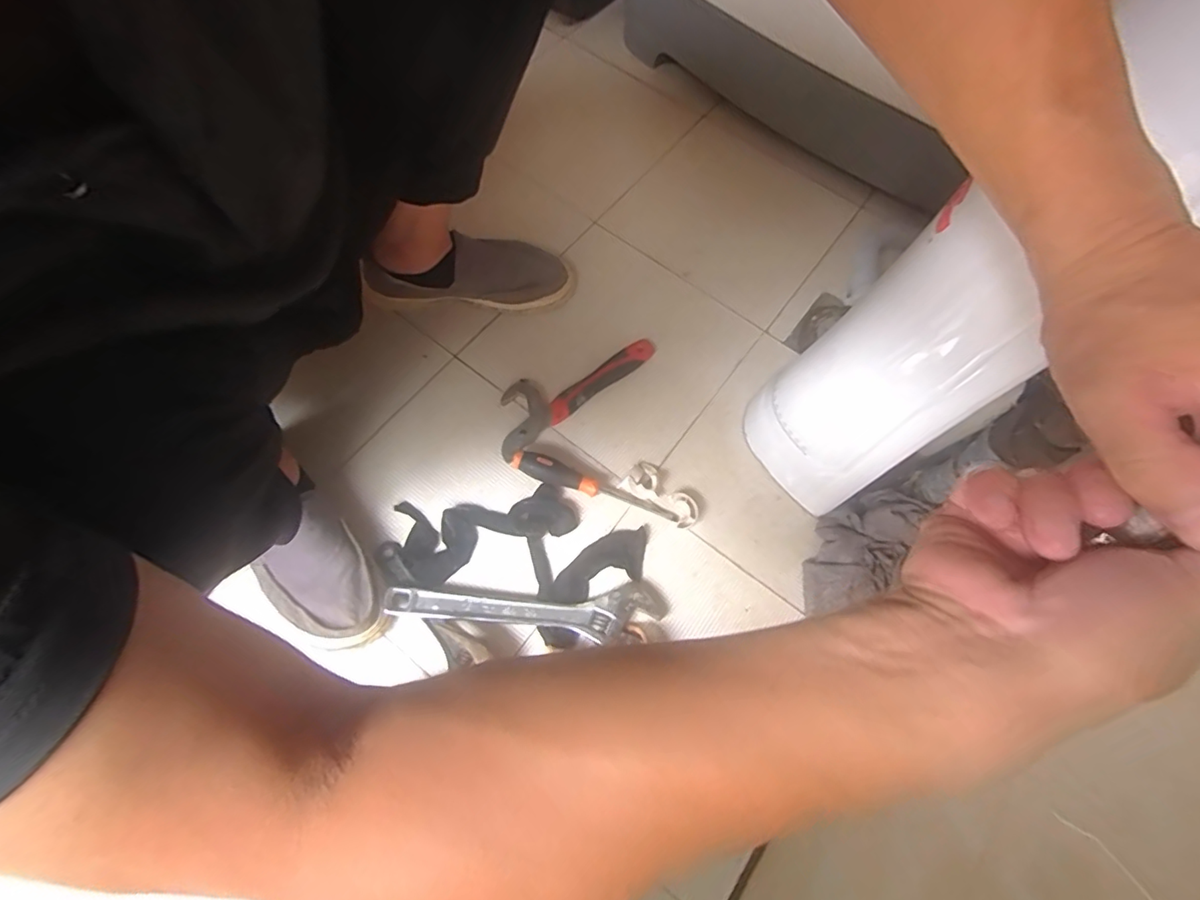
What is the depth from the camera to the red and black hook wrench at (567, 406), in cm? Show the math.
Opposite edges: (501, 453), (653, 343)
Real size across the line of sight ≈ 24.1 cm
Size in the image = √((653 - 501)² + (453 - 343)²) = 188 px
Focal length ≈ 530 px
Distance from the camera = focal length × real size / size in the image = 530 × 24.1 / 188 = 67.9 cm
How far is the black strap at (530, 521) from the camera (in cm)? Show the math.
Opposite edges: (378, 565), (649, 532)
Real size across the line of sight ≈ 30.8 cm
Size in the image = √((649 - 378)² + (565 - 532)²) = 273 px
Distance from the camera = focal length × real size / size in the image = 530 × 30.8 / 273 = 59.8 cm
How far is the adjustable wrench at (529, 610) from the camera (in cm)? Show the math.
Opposite edges: (388, 613), (666, 606)
Real size across the line of sight ≈ 30.1 cm
Size in the image = √((666 - 388)² + (613 - 606)²) = 278 px
Distance from the camera = focal length × real size / size in the image = 530 × 30.1 / 278 = 57.4 cm
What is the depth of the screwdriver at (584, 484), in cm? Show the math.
Opposite edges: (515, 451), (674, 521)
Real size across the line of sight ≈ 20.5 cm
Size in the image = √((674 - 515)² + (521 - 451)²) = 174 px
Distance from the camera = focal length × real size / size in the image = 530 × 20.5 / 174 = 62.4 cm
